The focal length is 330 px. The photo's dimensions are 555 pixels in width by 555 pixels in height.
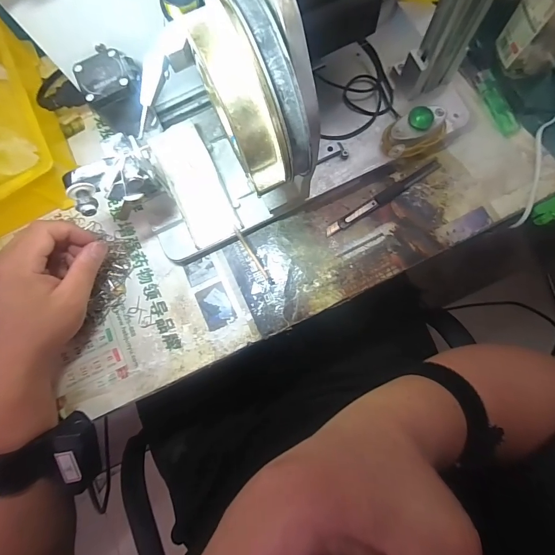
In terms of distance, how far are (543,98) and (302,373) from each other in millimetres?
434

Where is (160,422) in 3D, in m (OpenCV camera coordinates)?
(-0.176, 0.218, 0.502)

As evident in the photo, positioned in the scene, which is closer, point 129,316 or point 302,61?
point 302,61

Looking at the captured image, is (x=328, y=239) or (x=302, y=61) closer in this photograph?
(x=302, y=61)

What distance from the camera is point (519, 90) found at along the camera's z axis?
370 millimetres

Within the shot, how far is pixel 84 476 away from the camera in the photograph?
304 millimetres

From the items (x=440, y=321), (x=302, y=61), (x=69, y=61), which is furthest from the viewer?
(x=440, y=321)

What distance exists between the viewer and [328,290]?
1.131ft

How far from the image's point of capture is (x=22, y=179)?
30.4cm

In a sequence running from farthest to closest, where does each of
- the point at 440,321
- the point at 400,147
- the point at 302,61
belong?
the point at 440,321 → the point at 400,147 → the point at 302,61

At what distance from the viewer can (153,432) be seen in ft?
1.661

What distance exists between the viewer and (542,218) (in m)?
0.339

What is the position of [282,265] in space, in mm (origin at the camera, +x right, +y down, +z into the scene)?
(5, -13, 352)

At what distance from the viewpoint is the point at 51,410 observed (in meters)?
0.312

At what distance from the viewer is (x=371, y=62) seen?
36.1cm

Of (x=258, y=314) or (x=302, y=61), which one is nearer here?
(x=302, y=61)

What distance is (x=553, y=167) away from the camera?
1.110 ft

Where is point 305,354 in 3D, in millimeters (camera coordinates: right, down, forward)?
(41, 112, 488)

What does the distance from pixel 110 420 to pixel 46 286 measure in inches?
16.45

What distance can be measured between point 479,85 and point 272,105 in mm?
310

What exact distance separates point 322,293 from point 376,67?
24.8cm

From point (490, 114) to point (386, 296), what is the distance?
25.3cm

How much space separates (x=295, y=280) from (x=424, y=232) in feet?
0.467
